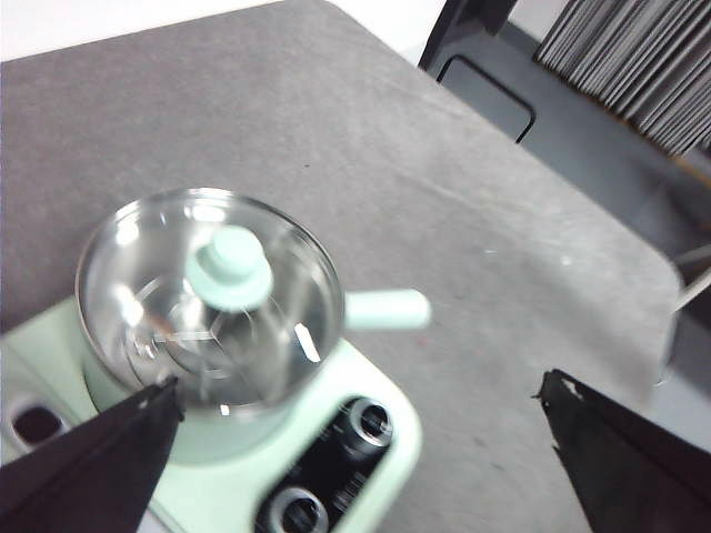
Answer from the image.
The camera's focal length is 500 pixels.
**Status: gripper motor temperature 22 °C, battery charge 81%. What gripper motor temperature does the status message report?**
The gripper motor temperature is reported as 22 °C.

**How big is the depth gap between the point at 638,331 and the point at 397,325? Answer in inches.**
10.9

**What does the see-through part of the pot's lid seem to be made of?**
Clear plastic or glass

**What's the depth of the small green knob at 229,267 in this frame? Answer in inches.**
10.9

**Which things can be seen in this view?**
Lidded pot, cooker, grey tabletop, gripper fingers

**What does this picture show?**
A pale green toy-like cooker with a lidded pot sits on a grey surface, with dark gripper fingers at the lower edges of the view.

